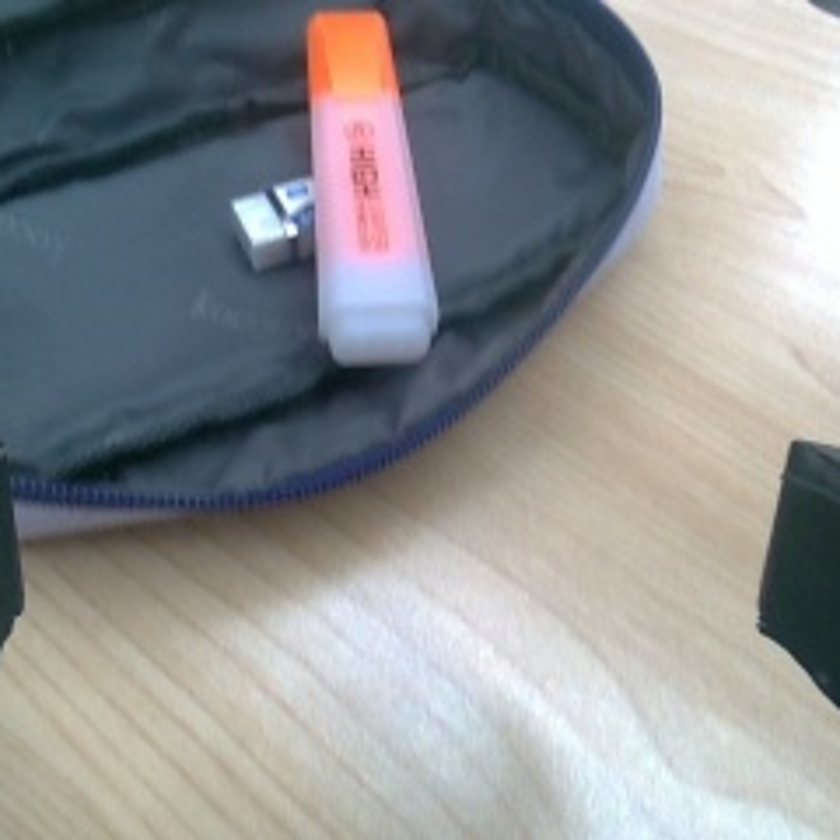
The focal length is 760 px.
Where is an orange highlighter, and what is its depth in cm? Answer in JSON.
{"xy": [376, 285], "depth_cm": 15.9}
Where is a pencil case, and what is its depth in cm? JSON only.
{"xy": [29, 306], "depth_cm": 18.6}
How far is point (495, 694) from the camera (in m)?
0.148
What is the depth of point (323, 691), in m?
0.148
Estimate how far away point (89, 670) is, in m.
0.149
